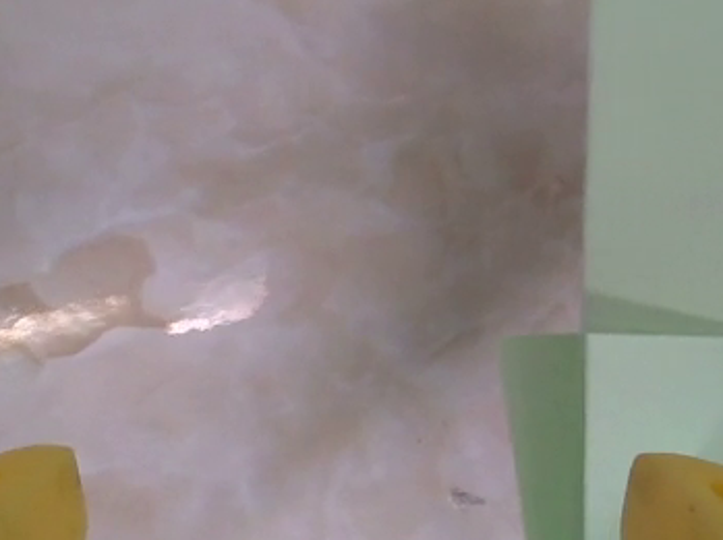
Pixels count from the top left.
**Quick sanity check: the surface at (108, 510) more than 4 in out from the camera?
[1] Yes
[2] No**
1

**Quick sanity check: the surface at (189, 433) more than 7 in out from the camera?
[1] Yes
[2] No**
1

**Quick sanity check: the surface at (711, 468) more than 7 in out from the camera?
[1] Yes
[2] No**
2

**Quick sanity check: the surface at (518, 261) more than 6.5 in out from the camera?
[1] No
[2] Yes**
2

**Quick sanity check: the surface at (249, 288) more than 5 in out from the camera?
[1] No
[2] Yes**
2

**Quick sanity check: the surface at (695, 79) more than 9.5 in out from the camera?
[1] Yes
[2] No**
2

